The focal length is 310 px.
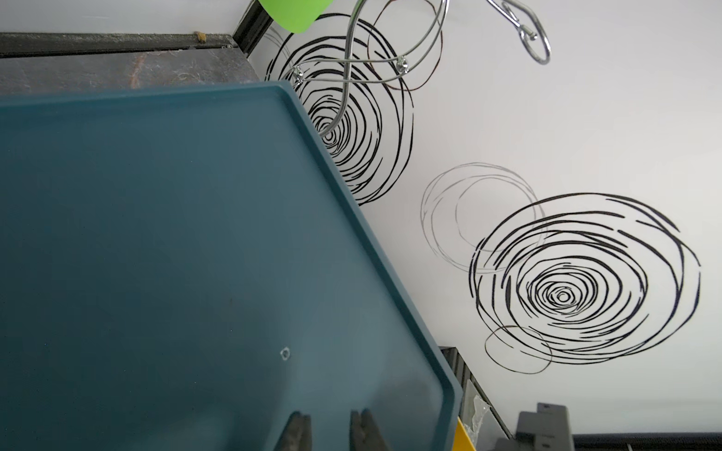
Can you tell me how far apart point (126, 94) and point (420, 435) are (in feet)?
0.600

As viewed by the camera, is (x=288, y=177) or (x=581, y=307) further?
(x=581, y=307)

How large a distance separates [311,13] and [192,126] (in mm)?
255

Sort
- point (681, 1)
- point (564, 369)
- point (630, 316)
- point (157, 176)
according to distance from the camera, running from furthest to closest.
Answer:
point (564, 369) → point (630, 316) → point (681, 1) → point (157, 176)

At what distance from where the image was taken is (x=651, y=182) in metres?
0.476

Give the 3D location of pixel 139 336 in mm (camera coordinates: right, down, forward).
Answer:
(-60, 28, 76)

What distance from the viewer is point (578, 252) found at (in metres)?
0.547

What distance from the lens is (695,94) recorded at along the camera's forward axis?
1.400 ft

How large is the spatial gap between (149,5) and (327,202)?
0.421 meters

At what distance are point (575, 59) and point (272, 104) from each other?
460mm

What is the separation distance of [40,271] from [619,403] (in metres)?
0.862

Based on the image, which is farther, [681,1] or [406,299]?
[681,1]

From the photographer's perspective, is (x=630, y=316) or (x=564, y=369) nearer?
(x=630, y=316)

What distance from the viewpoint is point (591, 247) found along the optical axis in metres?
0.536

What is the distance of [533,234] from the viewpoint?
0.559m

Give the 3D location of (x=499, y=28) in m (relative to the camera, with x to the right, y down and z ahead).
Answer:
(0.186, -0.251, 0.467)

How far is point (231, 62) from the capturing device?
50.0 centimetres

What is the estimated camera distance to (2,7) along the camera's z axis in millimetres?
268

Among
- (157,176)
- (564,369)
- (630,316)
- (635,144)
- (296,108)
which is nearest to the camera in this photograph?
(157,176)

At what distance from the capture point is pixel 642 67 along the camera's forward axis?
17.01 inches

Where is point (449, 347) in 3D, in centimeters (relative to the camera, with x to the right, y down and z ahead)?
(19.8, 26.4, 71.5)

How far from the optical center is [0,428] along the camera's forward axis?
5.5 centimetres

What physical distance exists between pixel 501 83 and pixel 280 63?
381mm
